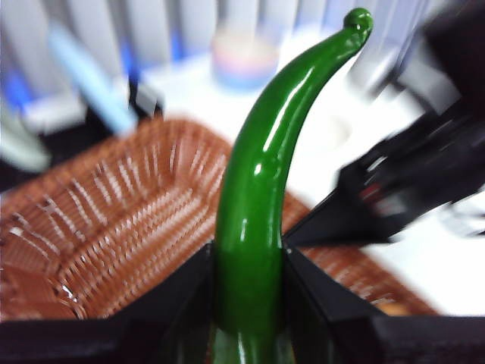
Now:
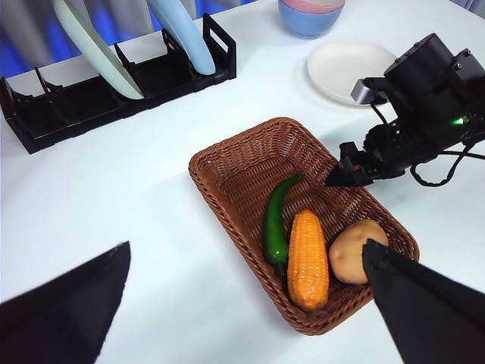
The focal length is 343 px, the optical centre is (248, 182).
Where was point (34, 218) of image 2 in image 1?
out of view
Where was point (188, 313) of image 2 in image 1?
out of view
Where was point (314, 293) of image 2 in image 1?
out of view
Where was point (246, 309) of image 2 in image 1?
out of view
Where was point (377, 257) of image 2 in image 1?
on the gripper
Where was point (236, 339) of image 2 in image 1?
out of view
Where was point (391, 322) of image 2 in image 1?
on the gripper
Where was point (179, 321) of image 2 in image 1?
out of view
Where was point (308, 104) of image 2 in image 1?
hidden
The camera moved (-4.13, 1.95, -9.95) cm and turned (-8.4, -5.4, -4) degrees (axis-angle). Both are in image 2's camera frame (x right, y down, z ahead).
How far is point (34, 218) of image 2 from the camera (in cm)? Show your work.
Match in image 1: out of view, so can't triangulate
Estimated depth ≈ 51.0 cm
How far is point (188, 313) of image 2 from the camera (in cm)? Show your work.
Match in image 1: out of view, so can't triangulate
Estimated depth ≈ 43.9 cm
